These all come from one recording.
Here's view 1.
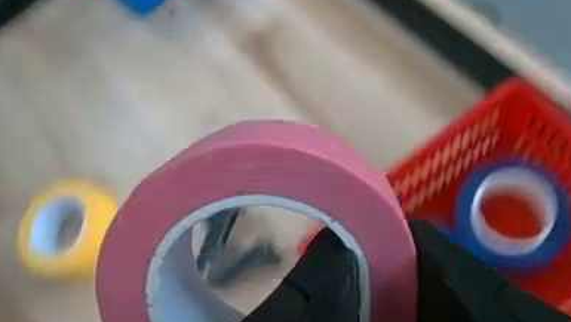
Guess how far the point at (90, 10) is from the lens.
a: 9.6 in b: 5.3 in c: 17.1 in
c
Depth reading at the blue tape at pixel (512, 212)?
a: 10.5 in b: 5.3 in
a
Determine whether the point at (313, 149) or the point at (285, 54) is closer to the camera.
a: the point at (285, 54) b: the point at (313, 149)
b
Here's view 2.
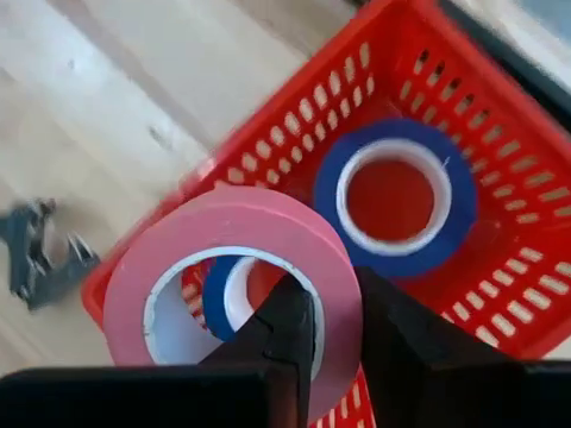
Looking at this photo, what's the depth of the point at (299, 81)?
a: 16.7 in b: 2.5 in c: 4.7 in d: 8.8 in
c
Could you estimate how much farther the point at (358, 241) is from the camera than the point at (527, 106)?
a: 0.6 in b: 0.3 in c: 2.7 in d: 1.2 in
d
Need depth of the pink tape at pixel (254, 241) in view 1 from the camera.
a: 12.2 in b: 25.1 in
a
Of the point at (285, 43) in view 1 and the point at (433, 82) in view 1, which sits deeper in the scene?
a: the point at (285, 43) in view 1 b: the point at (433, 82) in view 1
a
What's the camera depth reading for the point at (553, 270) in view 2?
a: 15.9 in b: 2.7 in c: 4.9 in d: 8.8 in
c
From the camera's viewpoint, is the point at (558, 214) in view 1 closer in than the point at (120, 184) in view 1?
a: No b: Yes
b
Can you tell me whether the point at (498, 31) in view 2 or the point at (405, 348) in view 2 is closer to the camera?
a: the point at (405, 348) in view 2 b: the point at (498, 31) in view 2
a
